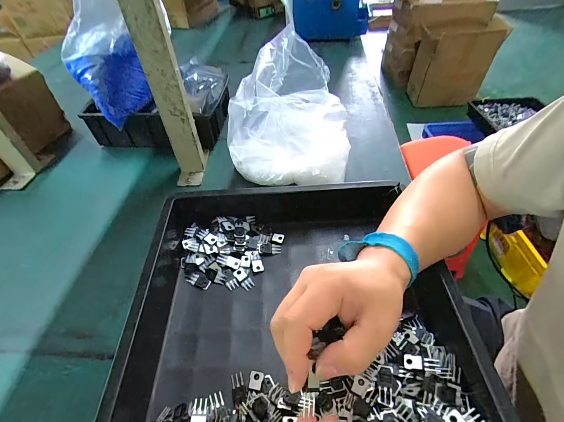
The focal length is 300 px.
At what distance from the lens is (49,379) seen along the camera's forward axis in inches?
14.01

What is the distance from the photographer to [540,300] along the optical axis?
0.295 m

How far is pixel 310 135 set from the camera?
1.522ft

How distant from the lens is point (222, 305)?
40.3cm

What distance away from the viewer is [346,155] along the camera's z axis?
21.28 inches

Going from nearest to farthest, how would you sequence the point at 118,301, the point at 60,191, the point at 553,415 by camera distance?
the point at 553,415 < the point at 118,301 < the point at 60,191

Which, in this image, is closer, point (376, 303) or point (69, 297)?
point (376, 303)

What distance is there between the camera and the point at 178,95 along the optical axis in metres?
0.492

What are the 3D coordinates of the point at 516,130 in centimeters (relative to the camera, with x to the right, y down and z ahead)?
(24.6, -8.4, 31.0)

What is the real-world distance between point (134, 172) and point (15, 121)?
0.833ft

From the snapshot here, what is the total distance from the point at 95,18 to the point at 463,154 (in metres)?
0.768

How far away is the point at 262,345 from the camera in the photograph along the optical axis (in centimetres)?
36.9

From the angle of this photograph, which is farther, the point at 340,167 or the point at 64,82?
the point at 64,82

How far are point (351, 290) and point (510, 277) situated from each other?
131.9 cm

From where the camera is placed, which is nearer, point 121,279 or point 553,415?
point 553,415

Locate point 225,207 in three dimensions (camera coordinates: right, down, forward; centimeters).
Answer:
(-9.0, -0.6, 47.1)

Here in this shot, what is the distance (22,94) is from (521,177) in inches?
34.60

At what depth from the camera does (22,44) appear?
147.7 cm

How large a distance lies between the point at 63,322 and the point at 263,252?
28.6cm

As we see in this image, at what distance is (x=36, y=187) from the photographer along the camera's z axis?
605 millimetres

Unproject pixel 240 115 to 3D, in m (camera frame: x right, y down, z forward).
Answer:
(-0.060, -0.140, 0.431)

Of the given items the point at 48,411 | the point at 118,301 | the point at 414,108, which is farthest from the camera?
the point at 414,108

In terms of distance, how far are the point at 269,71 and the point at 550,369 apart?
0.470 meters
